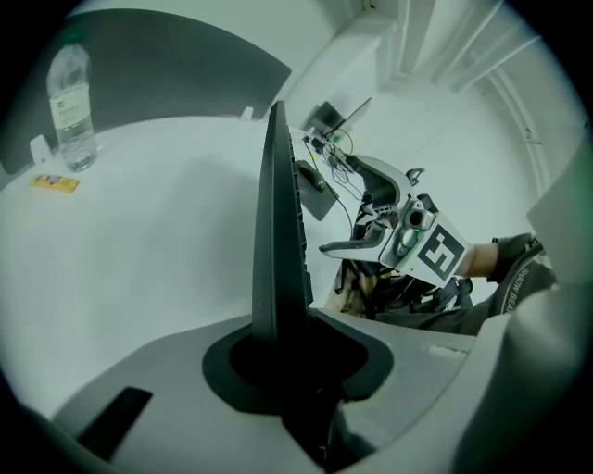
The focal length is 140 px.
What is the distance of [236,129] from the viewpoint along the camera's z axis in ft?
1.179

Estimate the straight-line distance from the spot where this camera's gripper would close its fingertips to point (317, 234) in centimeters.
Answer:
23.6

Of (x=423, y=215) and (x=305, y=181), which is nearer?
(x=423, y=215)

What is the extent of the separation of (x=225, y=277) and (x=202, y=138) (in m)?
0.334

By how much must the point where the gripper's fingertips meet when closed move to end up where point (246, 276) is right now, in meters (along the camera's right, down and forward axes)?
(-0.079, 0.003, 0.081)

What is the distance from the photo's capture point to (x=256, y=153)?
1.157 ft

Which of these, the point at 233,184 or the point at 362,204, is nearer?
the point at 233,184

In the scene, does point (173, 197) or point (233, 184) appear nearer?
point (173, 197)

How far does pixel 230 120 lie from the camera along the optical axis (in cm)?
36.4

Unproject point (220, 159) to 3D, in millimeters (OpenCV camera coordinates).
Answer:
(-168, -173, 263)

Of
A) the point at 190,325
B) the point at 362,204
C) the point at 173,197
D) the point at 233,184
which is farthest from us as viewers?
the point at 362,204

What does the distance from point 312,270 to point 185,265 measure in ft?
0.699

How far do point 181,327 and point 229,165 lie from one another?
0.306 meters

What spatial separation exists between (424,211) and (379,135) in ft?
6.171

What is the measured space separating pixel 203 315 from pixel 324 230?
1.031 feet

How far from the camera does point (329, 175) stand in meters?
0.604

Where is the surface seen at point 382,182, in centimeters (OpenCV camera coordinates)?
(12.5, -8.0, 17.7)

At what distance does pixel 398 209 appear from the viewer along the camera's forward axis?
0.161 meters

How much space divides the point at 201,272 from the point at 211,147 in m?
0.286

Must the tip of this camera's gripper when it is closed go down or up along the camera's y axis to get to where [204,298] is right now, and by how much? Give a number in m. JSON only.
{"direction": "down", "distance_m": 0.021}

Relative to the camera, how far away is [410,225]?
5.71 inches

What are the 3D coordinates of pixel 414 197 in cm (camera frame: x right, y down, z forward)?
(16.1, -5.5, 15.3)

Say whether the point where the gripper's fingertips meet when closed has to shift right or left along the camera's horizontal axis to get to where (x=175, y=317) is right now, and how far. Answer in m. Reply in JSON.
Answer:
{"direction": "left", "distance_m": 0.144}

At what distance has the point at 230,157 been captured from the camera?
28.4 centimetres

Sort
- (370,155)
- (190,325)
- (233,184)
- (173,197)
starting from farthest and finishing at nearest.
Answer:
(370,155) → (233,184) → (173,197) → (190,325)

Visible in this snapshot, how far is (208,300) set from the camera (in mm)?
147

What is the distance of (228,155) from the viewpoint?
0.934ft
